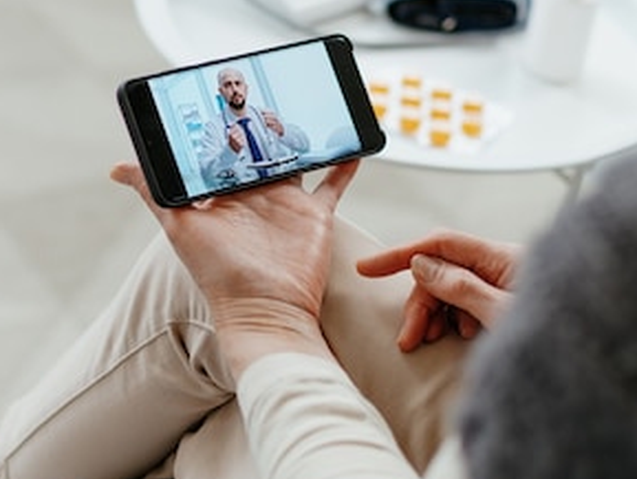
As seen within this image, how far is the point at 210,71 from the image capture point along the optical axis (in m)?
1.16

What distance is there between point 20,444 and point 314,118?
0.33 metres

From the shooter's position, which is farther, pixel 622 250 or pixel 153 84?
pixel 153 84

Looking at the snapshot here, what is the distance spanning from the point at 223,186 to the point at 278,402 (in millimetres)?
250

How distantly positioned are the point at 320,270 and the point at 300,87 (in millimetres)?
224

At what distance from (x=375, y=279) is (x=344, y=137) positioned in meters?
0.16

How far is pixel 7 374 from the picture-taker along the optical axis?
1.62m

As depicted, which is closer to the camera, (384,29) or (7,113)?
(384,29)

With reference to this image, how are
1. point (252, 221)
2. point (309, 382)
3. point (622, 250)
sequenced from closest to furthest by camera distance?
point (622, 250) → point (309, 382) → point (252, 221)

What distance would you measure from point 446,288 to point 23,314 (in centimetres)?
80

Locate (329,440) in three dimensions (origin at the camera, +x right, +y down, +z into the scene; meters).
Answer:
(0.01, 0.11, 0.85)

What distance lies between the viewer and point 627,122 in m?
1.52

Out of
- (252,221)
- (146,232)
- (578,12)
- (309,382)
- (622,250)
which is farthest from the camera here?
(146,232)

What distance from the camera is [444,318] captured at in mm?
1037

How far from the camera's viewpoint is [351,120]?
120cm

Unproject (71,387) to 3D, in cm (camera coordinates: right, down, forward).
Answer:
(-18, 10, 112)

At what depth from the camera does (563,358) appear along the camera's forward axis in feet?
1.89

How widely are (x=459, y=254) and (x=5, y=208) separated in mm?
900

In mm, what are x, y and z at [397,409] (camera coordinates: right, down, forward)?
(50, 107, 1003)

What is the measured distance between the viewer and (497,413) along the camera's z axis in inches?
23.7

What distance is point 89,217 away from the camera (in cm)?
185

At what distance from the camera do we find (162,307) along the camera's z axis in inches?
41.9

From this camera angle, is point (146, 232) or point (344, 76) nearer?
point (344, 76)
